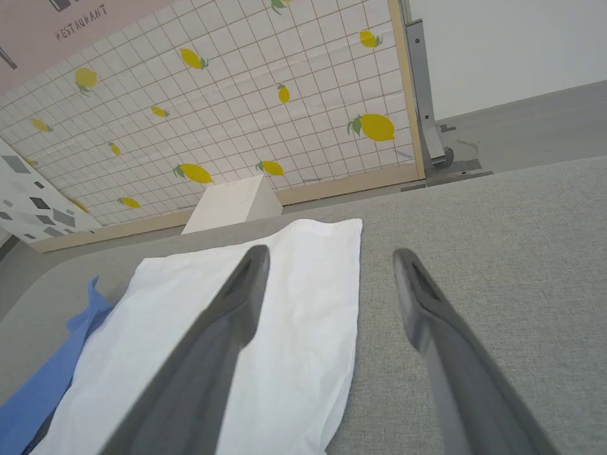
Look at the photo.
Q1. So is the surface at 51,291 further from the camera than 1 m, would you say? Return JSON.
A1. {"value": false}

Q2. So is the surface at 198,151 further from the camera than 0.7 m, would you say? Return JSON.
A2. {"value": true}

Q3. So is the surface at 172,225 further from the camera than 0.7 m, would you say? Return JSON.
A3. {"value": true}

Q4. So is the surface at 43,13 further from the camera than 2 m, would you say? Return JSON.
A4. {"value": false}

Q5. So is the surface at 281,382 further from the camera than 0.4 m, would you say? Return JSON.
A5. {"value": false}

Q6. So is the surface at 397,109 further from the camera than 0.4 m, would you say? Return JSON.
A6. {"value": true}

